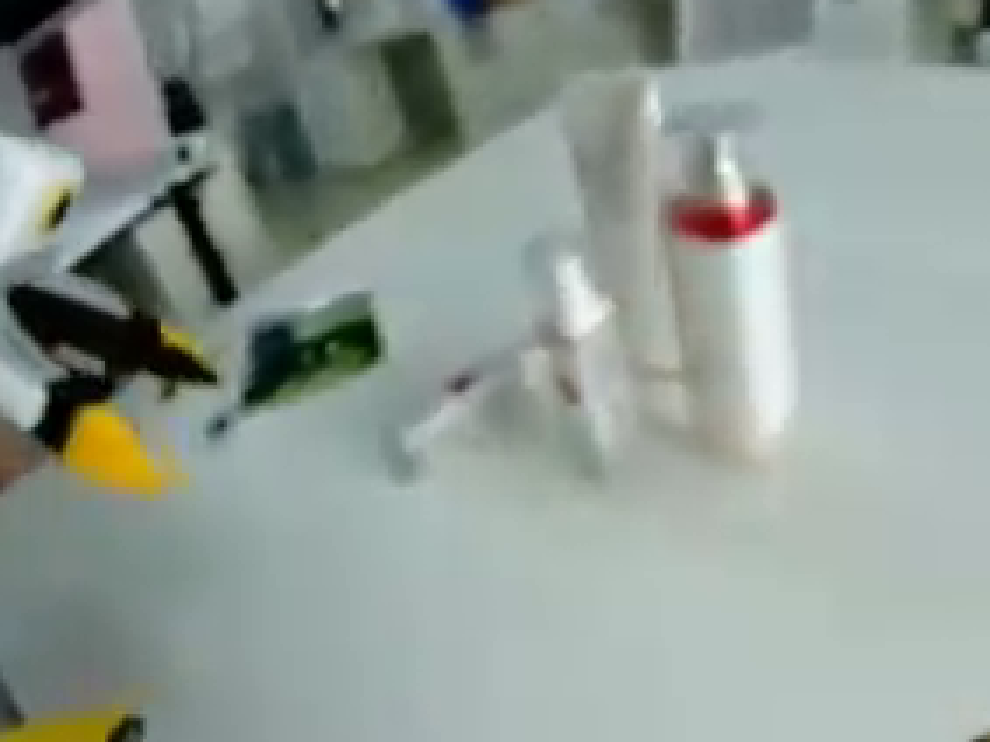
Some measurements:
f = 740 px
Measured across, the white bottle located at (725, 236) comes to 0.050 meters.
